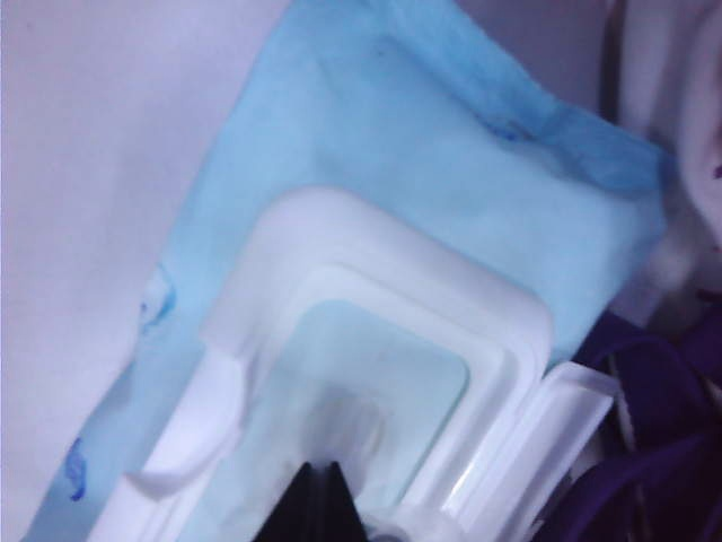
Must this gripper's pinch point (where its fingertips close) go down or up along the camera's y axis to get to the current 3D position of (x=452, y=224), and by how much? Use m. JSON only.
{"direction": "up", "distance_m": 0.050}

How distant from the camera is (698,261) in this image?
5.58 inches

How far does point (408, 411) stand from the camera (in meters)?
0.149

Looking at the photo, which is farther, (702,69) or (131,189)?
(131,189)

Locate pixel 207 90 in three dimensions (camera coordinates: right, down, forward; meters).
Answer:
(-0.052, -0.057, 0.166)

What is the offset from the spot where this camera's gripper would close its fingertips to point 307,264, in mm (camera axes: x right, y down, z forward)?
(-7, -38, 40)

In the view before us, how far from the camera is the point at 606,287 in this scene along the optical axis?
0.150m

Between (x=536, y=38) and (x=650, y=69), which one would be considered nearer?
(x=650, y=69)

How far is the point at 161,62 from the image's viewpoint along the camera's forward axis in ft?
0.534

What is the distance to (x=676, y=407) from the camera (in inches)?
5.95

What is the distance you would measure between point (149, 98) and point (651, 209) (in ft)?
0.515

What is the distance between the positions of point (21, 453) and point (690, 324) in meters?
0.229

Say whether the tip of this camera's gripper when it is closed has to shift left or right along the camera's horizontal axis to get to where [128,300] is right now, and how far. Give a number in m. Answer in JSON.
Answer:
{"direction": "left", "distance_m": 0.075}

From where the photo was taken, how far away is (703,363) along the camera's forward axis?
14.0 cm

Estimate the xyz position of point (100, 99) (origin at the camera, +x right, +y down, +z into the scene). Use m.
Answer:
(-0.085, -0.054, 0.164)

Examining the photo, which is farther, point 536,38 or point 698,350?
point 536,38

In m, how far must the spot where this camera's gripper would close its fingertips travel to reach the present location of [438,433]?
0.065

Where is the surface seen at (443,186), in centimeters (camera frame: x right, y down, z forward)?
(2.1, -2.3, 14.1)

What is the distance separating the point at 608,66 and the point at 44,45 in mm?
181

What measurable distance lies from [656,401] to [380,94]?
4.87 inches

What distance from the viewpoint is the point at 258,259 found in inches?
5.22

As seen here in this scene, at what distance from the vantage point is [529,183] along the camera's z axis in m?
0.144

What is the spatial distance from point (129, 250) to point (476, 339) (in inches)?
4.70

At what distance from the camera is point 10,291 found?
17.6 cm

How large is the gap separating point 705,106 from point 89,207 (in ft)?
0.598
